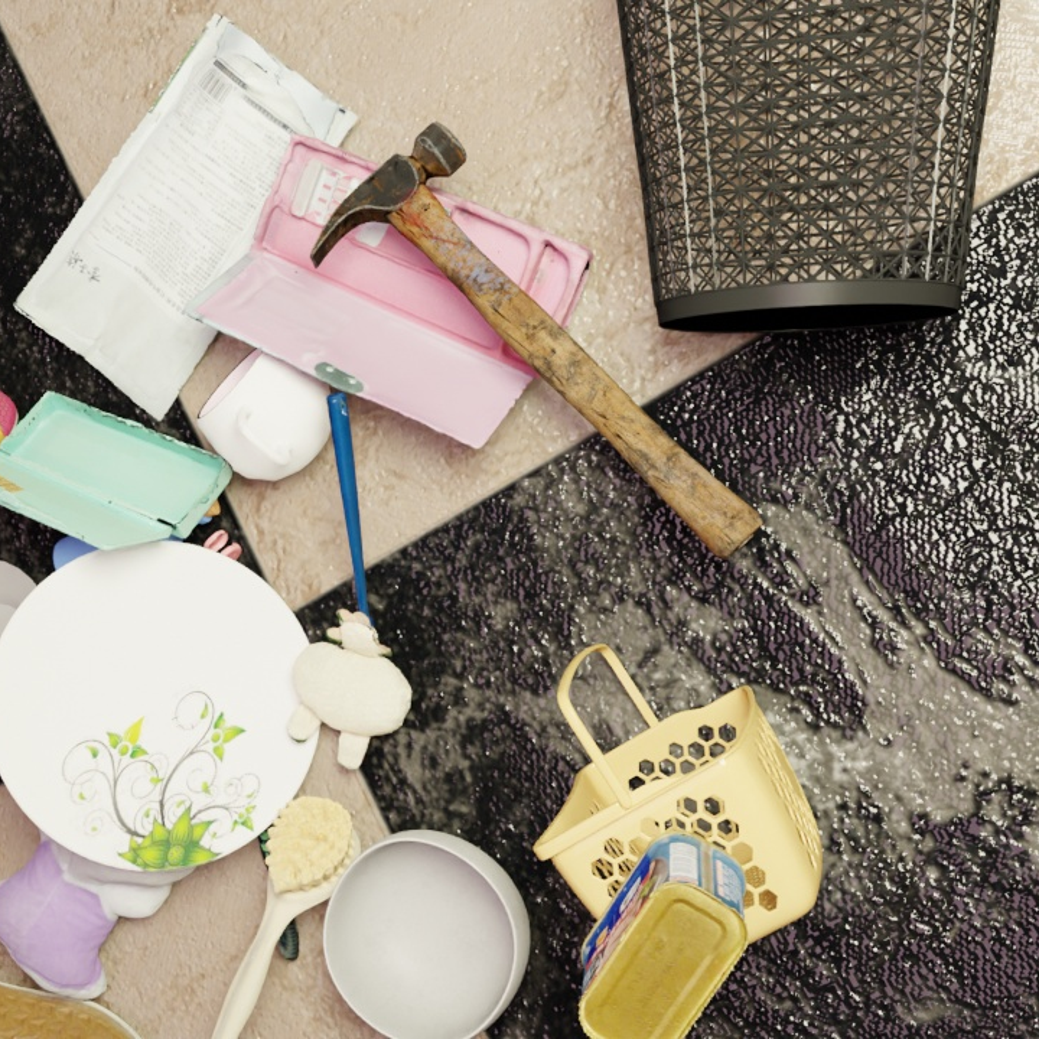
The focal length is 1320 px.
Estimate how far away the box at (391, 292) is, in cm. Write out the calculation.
Opposite edges: (272, 189), (569, 318)
Real span ≈ 21.9 cm
Span in the image = √((569 - 272)² + (318 - 189)²) = 324 px
Depth = focal length · real span / span in the image = 1320 · 21.9 / 324 = 89.2 cm
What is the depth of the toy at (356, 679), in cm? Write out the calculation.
Opposite edges: (378, 635), (289, 735)
Real span ≈ 9.2 cm
Span in the image = √((378 - 289)² + (735 - 635)²) = 134 px
Depth = focal length · real span / span in the image = 1320 · 9.2 / 134 = 90.6 cm
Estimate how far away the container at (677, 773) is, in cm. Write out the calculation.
Opposite edges: (596, 643), (596, 918)
Real span ≈ 15.8 cm
Span in the image = 918 - 643 = 275 px
Depth = focal length · real span / span in the image = 1320 · 15.8 / 275 = 75.8 cm
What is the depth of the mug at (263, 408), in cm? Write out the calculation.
Opposite edges: (315, 379), (235, 473)
Real span ≈ 8.5 cm
Span in the image = √((315 - 235)² + (473 - 379)²) = 123 px
Depth = focal length · real span / span in the image = 1320 · 8.5 / 123 = 91.2 cm
